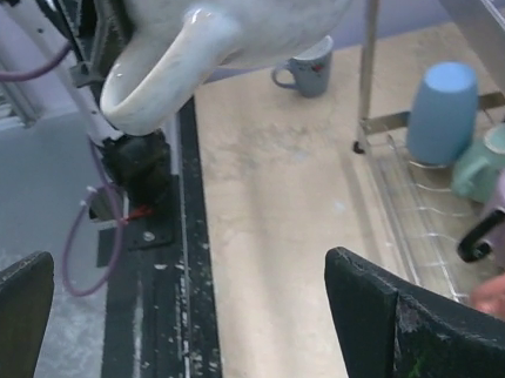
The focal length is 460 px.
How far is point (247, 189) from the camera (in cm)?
68.5
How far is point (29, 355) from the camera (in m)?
0.126
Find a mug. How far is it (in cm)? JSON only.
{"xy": [446, 100], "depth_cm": 50.4}
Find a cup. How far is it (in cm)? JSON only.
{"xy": [308, 68], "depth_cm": 70.6}
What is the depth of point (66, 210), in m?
0.747
